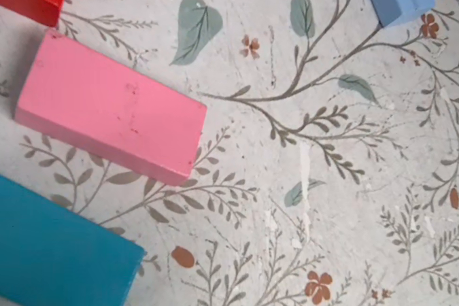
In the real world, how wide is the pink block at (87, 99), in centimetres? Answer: Approx. 3.0cm
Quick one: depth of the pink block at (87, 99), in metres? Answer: Approx. 0.151m
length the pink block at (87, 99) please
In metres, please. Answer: Approx. 0.060m
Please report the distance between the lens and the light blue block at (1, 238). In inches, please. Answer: Approx. 5.2in
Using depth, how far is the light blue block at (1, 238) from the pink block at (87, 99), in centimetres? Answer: Approx. 4.9cm
